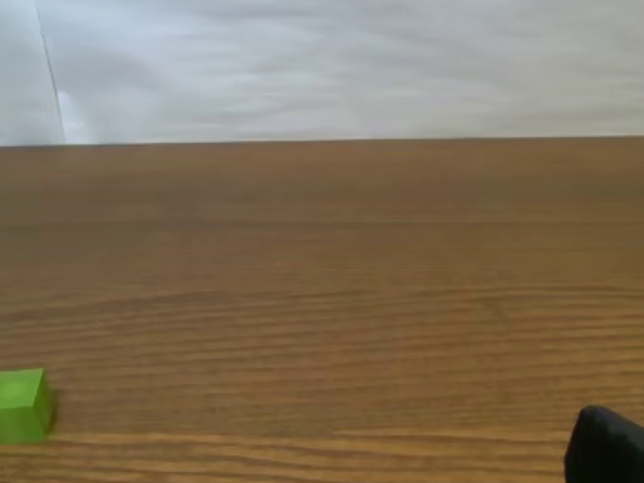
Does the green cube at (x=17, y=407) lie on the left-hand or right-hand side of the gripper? I'd say left.
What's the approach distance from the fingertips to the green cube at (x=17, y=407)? About 14.8 cm along the axis.
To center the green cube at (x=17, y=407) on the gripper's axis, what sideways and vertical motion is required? Move 12.8 cm to the left and 13.2 cm down.
